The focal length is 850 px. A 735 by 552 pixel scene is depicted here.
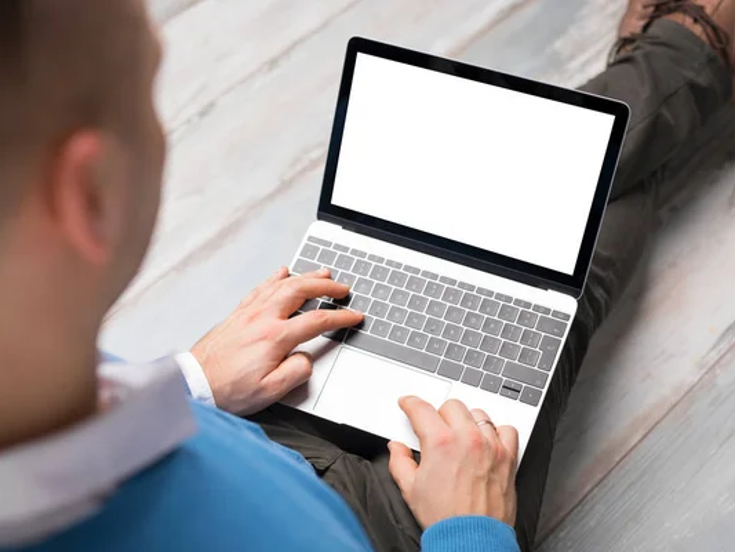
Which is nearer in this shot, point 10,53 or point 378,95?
point 10,53

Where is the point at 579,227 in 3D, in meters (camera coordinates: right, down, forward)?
(0.20, -0.05, 0.80)

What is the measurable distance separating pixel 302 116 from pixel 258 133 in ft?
0.22

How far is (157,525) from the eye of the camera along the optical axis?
1.45 feet

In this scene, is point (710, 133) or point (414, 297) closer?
point (414, 297)

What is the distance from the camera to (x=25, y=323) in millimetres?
358

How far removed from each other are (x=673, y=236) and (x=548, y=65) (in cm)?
29

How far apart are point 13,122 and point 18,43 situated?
0.09 ft

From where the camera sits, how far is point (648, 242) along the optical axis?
1.07 meters

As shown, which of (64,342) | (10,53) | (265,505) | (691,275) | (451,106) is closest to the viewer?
(10,53)

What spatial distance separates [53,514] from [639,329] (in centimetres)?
79

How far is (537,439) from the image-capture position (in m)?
0.82

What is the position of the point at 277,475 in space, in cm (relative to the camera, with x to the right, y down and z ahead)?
(-6, 13, 55)

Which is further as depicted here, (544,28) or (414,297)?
(544,28)

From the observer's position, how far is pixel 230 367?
79cm

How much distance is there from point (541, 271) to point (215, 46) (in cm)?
66

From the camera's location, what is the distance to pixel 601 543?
935 millimetres

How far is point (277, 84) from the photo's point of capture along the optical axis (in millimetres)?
1207

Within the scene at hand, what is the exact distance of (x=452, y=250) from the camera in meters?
0.85

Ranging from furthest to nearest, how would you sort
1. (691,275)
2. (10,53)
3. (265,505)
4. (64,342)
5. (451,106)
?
1. (691,275)
2. (451,106)
3. (265,505)
4. (64,342)
5. (10,53)

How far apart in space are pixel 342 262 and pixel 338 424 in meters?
0.16

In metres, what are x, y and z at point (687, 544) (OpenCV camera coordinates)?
(0.34, 0.29, 0.92)

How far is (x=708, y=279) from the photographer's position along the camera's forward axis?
104cm
